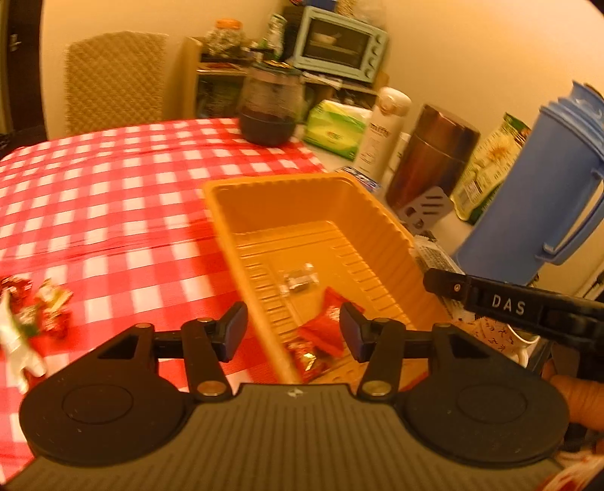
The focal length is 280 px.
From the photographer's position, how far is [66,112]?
74.9 cm

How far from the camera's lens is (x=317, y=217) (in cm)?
39.7

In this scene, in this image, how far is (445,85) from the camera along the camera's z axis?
0.89 m

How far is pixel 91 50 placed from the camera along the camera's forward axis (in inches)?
26.21

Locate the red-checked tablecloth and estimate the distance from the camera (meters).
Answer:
(113, 196), 0.344 meters

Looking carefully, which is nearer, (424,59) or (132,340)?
(132,340)

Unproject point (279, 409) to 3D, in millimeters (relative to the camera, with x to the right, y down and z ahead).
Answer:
(-3, 37, 53)

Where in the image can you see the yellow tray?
(370, 212)

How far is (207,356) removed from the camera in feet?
0.24

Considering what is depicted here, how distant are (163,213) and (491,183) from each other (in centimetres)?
59.6

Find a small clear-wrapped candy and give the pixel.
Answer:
(300,281)

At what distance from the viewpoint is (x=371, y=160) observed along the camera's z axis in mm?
506

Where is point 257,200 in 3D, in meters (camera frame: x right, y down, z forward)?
(-0.044, -0.046, 0.336)

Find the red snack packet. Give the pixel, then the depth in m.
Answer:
(325, 329), 0.242 m

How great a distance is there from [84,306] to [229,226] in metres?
0.19

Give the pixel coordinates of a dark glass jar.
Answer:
[270,110]

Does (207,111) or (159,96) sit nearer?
(159,96)

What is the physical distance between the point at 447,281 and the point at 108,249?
0.34 meters

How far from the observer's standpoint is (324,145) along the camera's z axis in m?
0.59

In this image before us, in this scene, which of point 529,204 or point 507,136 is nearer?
point 529,204

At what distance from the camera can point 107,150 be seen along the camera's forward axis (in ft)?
1.40

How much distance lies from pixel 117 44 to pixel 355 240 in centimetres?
111.3
